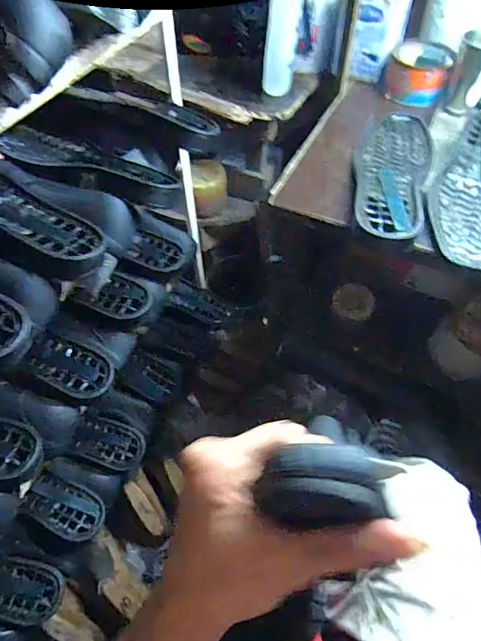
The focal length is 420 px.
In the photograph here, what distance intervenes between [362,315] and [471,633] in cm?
63.6

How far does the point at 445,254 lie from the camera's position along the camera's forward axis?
49.6 cm

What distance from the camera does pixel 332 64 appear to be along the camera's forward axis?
2.518 feet

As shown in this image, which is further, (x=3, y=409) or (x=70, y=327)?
(x=70, y=327)

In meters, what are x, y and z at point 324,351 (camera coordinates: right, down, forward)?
(0.202, 0.074, 1.013)

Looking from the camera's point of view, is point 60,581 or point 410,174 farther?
point 60,581

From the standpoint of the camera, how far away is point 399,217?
50.1 cm

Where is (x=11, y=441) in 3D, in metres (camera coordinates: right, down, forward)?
(-0.300, 0.159, 0.554)

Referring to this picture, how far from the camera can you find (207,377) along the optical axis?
3.339 ft

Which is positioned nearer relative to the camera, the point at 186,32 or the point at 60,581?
the point at 60,581

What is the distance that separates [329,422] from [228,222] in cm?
54.4

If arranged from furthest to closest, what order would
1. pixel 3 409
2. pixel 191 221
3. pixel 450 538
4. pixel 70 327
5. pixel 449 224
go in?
pixel 191 221, pixel 70 327, pixel 3 409, pixel 449 224, pixel 450 538

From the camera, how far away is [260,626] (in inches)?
16.31

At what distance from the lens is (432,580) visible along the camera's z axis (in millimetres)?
437

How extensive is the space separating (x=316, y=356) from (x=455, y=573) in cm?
60.3

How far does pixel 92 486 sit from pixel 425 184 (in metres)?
0.72

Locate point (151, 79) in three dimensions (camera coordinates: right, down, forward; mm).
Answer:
(-177, -481, 845)

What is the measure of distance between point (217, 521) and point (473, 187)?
546mm

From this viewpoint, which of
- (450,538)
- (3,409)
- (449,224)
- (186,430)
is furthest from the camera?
(186,430)

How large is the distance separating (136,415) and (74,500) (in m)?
0.18

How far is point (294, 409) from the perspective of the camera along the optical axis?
1.03m

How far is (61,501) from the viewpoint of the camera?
711mm

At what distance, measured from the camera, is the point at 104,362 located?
637mm
